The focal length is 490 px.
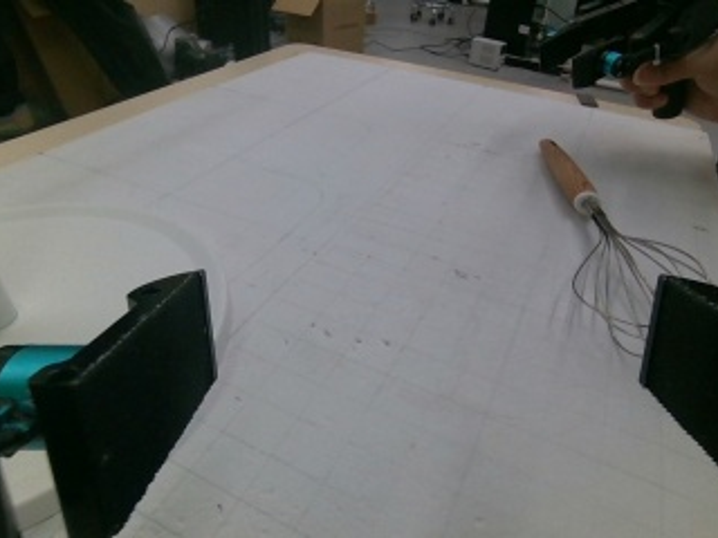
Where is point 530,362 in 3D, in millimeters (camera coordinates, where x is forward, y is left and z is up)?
(234, -84, -45)

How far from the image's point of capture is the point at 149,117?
471 millimetres

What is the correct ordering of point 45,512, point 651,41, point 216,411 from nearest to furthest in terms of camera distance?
point 45,512
point 216,411
point 651,41

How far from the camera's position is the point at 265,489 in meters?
0.174

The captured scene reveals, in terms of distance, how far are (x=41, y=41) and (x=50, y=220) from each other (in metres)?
1.957

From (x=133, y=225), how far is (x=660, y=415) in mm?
297

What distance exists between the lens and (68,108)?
1958mm

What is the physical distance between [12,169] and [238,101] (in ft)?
0.728

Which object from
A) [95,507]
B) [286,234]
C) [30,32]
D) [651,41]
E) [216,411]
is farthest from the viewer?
[30,32]

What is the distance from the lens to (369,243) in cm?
31.3

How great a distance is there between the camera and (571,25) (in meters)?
0.395

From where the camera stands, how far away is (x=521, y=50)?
293.3 cm

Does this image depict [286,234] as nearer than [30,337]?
No

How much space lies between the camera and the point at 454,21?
12.777 ft

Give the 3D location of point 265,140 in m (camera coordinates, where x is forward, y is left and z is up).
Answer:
(0.436, 0.082, 0.115)

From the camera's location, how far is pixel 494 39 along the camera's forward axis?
9.747 feet

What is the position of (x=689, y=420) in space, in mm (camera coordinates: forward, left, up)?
(79, -56, -26)

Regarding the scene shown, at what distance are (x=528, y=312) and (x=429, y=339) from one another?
0.062m

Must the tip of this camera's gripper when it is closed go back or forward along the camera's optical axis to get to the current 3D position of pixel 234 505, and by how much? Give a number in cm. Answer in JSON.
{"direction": "forward", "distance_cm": 5.7}

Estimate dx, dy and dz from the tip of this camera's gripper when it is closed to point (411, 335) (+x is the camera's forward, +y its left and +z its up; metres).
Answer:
(0.133, -0.012, -0.027)

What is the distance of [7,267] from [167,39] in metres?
2.384

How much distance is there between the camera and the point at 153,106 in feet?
1.625

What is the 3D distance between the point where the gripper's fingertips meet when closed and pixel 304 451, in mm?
106

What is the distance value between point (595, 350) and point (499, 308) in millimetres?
53

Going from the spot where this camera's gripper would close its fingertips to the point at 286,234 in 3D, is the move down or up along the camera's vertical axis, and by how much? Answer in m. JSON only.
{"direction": "up", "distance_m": 0.029}

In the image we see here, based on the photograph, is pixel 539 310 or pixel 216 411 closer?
pixel 216 411
